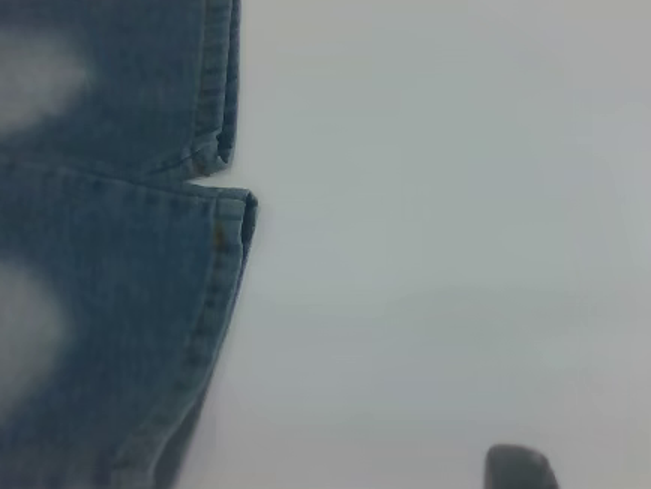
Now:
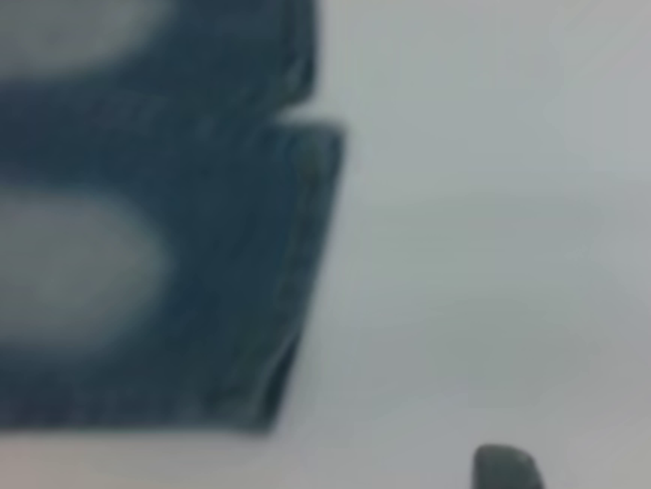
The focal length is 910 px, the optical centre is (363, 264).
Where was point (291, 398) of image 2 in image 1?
[189, 470]
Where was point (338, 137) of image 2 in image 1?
[251, 203]
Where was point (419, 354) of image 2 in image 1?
[324, 426]
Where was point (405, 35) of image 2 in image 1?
[321, 110]
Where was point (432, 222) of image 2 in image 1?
[342, 292]
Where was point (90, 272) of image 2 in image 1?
out of view
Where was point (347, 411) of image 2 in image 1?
[247, 485]
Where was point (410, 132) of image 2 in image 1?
[323, 203]
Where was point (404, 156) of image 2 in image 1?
[316, 227]
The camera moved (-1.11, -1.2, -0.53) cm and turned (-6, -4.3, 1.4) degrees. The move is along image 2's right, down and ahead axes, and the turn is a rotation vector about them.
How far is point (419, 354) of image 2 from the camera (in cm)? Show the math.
In image 1: (324, 426)
Lens distortion: small
Corrected for the turn = (324, 426) rotated by (6, 4.3, -1.4) degrees = (395, 329)
Shift in y = 329 - 354 = -25 px
Pixels from centre = 329 - 264 = 65 px
Depth = (focal length · move down - pixels from centre · move ahead) / shift = (910 · (-1.2) - 65 · (-0.53)) / (-25) = (-1092 - (-34.45)) / (-25) = -1057.55 / (-25) = 42.3 cm
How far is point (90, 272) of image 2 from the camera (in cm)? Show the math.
In image 1: out of view, so can't triangulate
Estimated depth ≈ 46.8 cm
